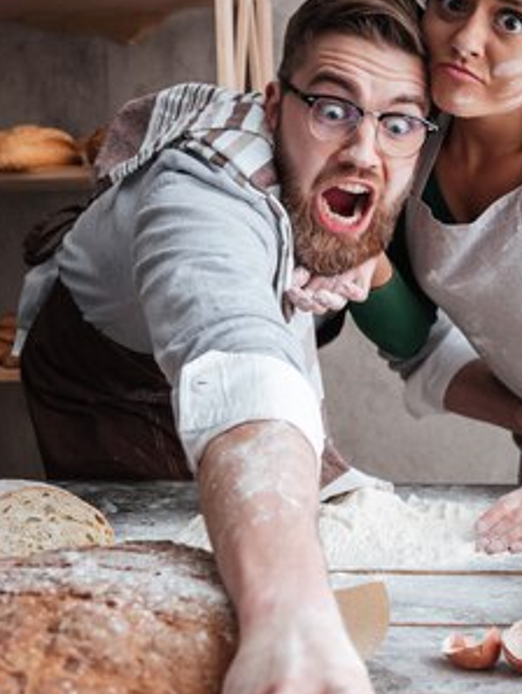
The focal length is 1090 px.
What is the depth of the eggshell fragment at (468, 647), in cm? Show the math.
Endpoints: (442, 649), (501, 649)
Physical size ≈ 5.4 cm
Size in pixels = 501 − 442 = 59 px
Distance = focal length × physical size / size in pixels = 1090 × 5.4 / 59 = 99.8 cm
